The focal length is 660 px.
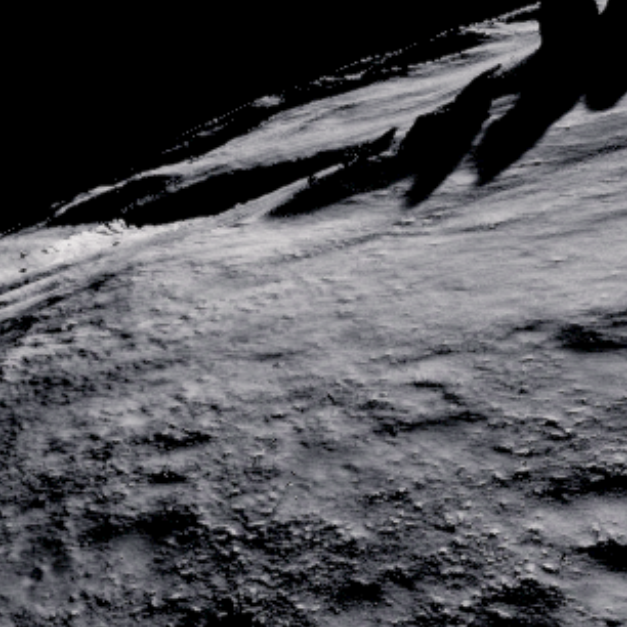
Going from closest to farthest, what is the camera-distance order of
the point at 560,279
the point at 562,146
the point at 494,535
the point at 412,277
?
1. the point at 494,535
2. the point at 560,279
3. the point at 412,277
4. the point at 562,146

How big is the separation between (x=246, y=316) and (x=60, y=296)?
43.6 feet

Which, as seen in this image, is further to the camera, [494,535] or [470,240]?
[470,240]

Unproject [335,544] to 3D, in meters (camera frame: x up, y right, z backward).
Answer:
(-2.51, 0.15, -7.63)

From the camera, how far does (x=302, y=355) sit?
12954mm

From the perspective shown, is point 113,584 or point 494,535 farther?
point 113,584

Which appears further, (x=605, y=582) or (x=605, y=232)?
(x=605, y=232)

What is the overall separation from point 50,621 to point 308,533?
323cm

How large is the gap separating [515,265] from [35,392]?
1112cm

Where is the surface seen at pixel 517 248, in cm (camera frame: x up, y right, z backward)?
(148, 427, -1560)

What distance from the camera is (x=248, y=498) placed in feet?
28.9

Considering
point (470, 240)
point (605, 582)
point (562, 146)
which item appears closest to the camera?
point (605, 582)

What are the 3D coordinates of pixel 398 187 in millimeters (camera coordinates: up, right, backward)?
(5252, 3222, -27961)

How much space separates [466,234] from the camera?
18146mm

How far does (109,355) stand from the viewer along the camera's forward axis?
1622 centimetres

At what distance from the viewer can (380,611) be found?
6650 mm

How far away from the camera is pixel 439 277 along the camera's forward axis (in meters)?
15.1

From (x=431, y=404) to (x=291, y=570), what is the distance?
135 inches

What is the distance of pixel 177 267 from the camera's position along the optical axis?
23.6m

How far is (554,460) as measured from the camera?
26.6 ft

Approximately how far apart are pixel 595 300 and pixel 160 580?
807 cm

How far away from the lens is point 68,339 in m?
18.7

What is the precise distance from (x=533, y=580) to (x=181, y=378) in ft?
27.8
